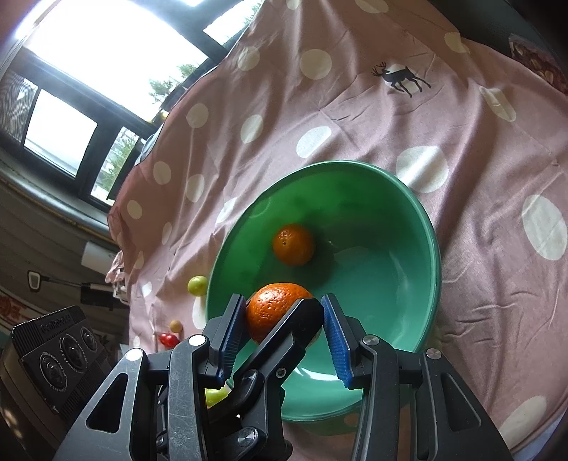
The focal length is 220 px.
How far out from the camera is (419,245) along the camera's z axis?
13.6cm

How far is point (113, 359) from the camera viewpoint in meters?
1.56

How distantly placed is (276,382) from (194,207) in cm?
48.8

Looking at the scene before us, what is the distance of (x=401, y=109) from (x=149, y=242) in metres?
0.76

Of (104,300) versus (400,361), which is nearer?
(400,361)

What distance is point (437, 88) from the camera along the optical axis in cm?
20.8

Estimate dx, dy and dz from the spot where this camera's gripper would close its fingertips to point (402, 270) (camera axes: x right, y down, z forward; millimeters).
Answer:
(98, -14, 34)

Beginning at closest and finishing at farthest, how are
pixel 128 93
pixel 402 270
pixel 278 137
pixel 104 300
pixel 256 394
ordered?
pixel 256 394 → pixel 402 270 → pixel 278 137 → pixel 128 93 → pixel 104 300

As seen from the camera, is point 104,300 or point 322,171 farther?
point 104,300

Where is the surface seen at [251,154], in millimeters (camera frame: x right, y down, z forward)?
(-66, -182, 417)

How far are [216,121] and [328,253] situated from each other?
1.444 feet

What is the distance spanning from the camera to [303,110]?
1.195 feet

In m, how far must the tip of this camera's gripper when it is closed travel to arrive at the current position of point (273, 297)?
0.02

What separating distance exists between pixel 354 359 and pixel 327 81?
1.412ft

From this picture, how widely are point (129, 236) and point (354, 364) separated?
0.84 meters

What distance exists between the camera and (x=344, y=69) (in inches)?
11.56

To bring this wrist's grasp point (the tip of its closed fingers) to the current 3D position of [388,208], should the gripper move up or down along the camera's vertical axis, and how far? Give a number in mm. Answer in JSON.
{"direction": "up", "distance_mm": 65}

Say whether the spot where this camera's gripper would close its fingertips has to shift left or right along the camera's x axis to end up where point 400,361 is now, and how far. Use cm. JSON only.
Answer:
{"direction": "right", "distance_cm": 4.4}

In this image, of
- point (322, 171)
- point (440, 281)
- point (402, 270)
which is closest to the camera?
point (440, 281)

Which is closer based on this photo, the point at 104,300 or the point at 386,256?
the point at 386,256

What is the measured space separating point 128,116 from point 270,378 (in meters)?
1.33

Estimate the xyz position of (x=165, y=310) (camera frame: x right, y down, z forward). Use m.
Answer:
(-0.255, 0.146, 0.412)

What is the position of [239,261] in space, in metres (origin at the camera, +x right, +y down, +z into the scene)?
(-0.049, 0.019, 0.238)

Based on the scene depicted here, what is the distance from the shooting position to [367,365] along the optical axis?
68 millimetres

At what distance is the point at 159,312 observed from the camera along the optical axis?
40.7 centimetres

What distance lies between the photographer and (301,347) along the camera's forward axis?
85mm

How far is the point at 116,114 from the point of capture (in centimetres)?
75.3
